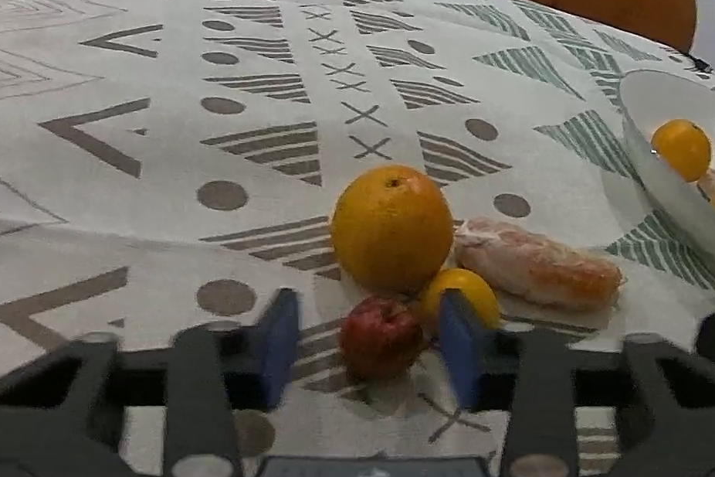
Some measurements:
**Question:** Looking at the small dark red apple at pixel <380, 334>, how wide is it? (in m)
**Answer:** 0.024

